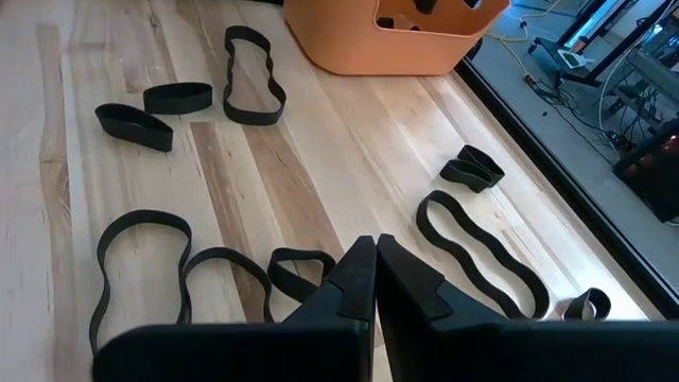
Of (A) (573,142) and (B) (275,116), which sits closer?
(B) (275,116)

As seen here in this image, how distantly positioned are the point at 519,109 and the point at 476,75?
2219 mm

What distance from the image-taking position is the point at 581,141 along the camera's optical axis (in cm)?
248.2

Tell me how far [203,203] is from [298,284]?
9.7cm

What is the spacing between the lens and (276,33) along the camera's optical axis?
0.434 meters

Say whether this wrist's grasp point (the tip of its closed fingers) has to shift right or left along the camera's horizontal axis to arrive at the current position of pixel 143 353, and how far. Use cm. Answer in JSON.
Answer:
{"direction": "left", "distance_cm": 3.1}

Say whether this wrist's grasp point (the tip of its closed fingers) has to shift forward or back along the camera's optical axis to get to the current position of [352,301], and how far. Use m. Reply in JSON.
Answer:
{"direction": "back", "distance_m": 0.045}

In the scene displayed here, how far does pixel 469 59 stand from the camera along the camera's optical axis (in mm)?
568

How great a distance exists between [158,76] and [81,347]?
0.238 meters

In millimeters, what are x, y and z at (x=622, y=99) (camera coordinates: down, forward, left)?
(-715, 2670, -2162)

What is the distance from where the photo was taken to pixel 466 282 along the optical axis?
30.2cm

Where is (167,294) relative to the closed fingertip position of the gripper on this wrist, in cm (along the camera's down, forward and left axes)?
(4.7, 10.6, 12.3)

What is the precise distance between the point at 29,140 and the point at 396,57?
0.366 m

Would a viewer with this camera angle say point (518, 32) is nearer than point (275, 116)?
No

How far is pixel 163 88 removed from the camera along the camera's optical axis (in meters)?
0.292

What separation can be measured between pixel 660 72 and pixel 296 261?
124.50 inches

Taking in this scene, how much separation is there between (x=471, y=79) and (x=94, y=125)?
479mm

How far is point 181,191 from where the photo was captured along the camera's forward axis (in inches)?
10.28

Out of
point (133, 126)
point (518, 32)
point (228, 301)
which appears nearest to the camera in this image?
point (228, 301)

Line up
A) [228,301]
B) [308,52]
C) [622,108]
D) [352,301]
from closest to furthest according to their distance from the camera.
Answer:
1. [352,301]
2. [228,301]
3. [308,52]
4. [622,108]

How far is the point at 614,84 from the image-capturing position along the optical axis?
271.0cm

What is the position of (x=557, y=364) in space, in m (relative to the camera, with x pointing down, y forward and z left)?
(0.018, 0.035, -0.022)

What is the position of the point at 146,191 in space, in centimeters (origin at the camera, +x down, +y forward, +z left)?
(0.1, 25.2, 14.6)

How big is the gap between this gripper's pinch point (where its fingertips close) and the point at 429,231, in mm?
217

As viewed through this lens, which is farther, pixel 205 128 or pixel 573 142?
pixel 573 142

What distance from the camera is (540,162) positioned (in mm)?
452

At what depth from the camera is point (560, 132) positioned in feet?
8.054
